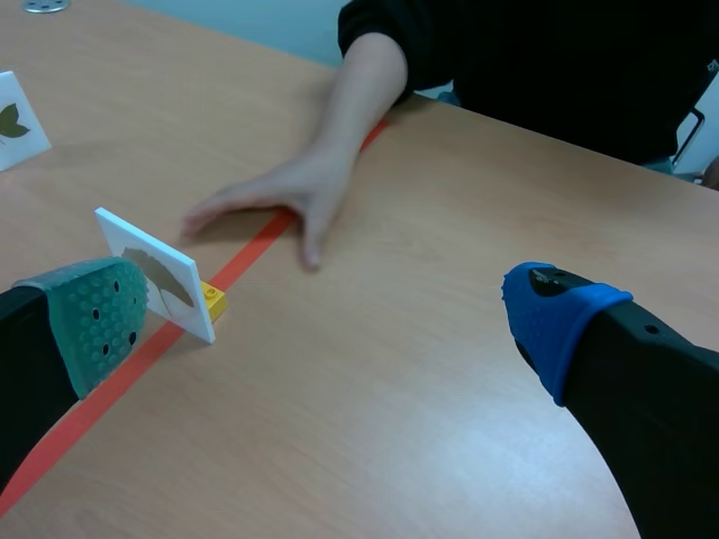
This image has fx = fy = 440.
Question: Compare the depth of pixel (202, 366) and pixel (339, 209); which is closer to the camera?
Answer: Pixel (202, 366) is in front.

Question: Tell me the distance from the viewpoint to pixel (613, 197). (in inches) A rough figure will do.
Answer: About 20 inches.

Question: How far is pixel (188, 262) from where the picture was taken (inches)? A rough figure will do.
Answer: 12 inches.

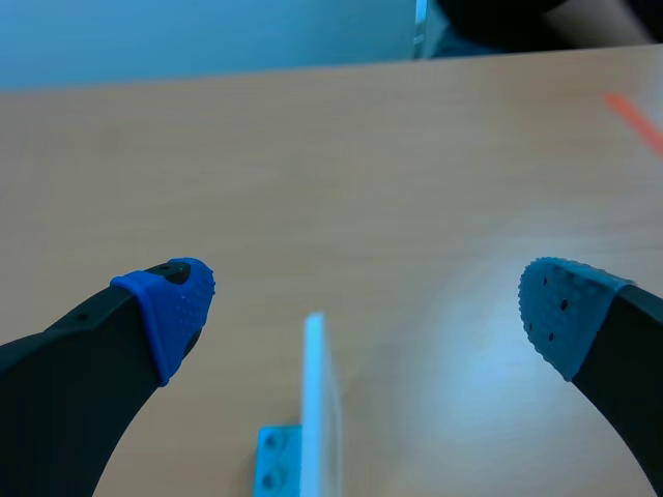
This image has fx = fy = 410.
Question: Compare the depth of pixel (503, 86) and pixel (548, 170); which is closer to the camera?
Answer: Pixel (548, 170) is in front.

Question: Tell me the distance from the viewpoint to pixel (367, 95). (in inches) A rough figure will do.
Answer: About 16 inches.

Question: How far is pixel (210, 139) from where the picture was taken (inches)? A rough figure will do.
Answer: 14 inches.

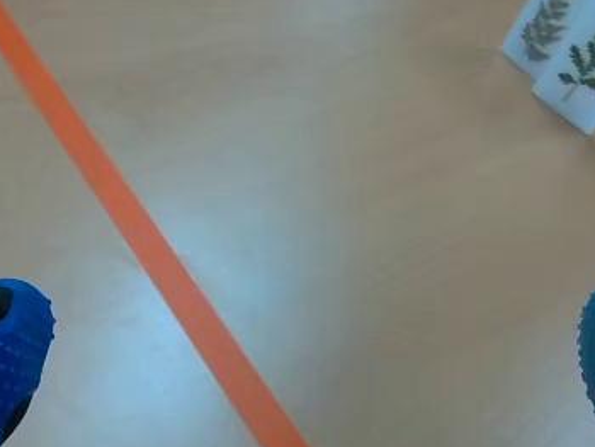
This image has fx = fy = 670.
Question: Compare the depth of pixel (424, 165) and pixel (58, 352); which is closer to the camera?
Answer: Pixel (58, 352) is in front.

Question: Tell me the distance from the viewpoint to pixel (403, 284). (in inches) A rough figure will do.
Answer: About 15 inches.

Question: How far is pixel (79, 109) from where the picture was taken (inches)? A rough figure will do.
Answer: 16 inches.

